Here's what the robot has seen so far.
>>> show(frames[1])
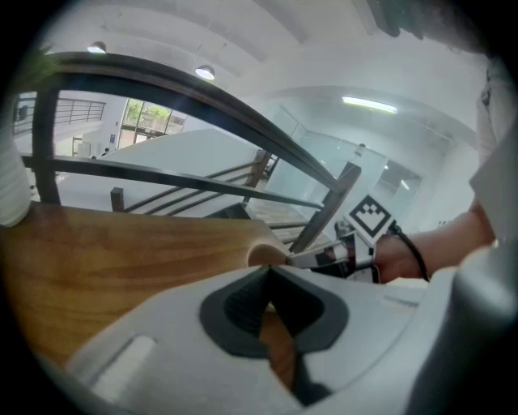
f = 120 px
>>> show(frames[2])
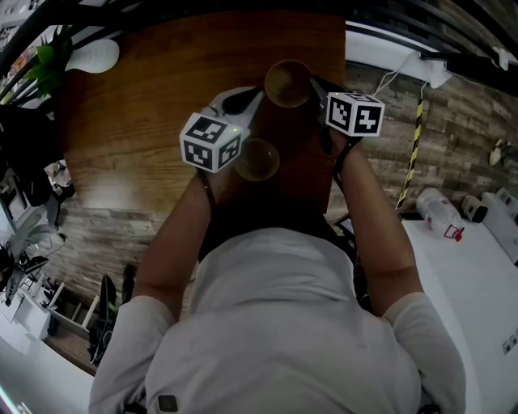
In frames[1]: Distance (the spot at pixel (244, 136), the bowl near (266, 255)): 0.31 m.
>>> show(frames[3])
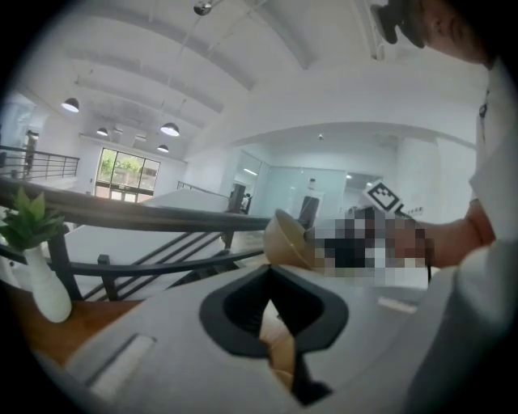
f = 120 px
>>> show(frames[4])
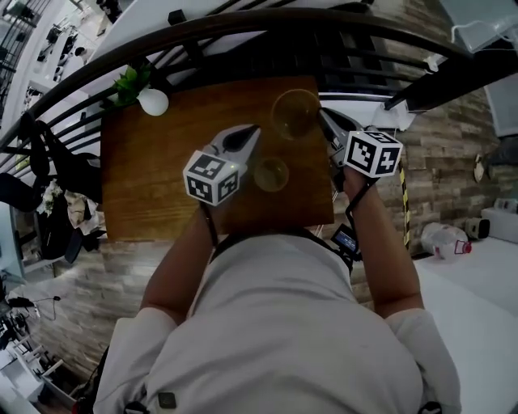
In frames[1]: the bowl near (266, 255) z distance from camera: 0.22 m.
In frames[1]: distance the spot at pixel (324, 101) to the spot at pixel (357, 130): 1.58 m.
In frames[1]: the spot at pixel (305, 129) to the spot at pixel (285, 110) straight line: 1.05 m.
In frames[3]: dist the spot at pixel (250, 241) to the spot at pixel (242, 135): 2.59 m.
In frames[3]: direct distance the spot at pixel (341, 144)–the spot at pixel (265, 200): 3.02 m.
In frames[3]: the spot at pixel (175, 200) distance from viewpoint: 1.59 m.
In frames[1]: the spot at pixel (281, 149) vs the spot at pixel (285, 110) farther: The spot at pixel (285, 110).
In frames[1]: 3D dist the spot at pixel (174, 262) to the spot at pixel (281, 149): 0.43 m.
